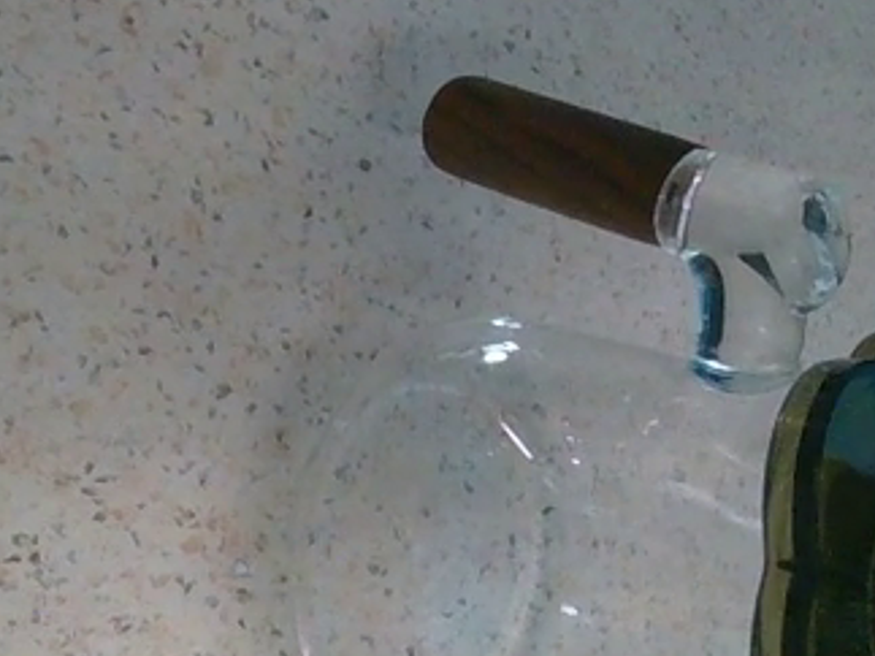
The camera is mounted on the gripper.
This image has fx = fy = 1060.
Operator: Give me the width of the dark wooden handle at (x=556, y=155), please.
Robot: 0.020 meters
Operator: How far into the scene is the dark wooden handle at (x=556, y=155), counting from the camera?
Robot: 0.205 meters
